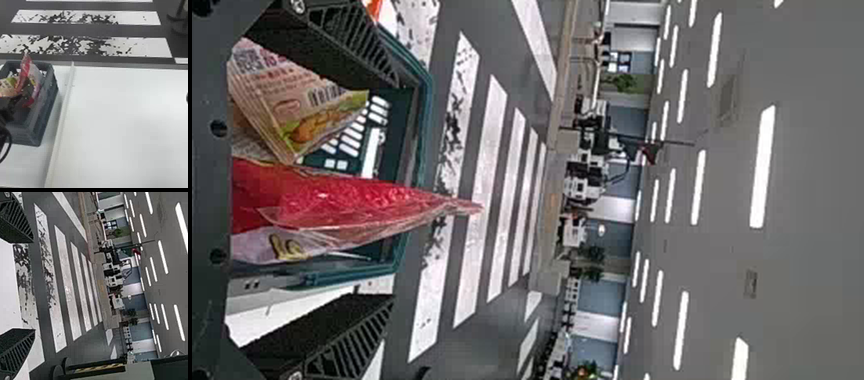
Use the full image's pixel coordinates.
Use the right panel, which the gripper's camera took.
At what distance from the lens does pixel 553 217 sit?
7.462 meters

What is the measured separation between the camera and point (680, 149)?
7.861 metres

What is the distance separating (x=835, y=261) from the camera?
239.2cm

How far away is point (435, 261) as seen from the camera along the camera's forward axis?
2.585 metres

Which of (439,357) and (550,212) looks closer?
(439,357)

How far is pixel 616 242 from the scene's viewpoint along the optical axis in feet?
49.967

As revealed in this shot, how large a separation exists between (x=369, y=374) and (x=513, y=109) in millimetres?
2948

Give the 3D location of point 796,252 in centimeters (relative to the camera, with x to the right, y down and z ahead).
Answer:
(218.2, 50.5, 286.3)

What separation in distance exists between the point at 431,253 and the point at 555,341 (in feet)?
35.230

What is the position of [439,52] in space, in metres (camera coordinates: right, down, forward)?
(-0.549, -0.858, 2.227)

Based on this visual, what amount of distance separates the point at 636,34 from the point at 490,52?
47.042 ft

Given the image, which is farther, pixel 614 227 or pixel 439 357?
pixel 614 227

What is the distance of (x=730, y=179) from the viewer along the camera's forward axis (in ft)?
15.223

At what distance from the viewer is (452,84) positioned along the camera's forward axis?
247.4cm

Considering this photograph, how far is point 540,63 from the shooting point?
507.4 cm

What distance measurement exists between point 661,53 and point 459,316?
13262 millimetres

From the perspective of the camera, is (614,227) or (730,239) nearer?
(730,239)

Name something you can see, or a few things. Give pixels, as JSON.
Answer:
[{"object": "beige bag", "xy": [297, 103]}, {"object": "red bag", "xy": [344, 202]}]
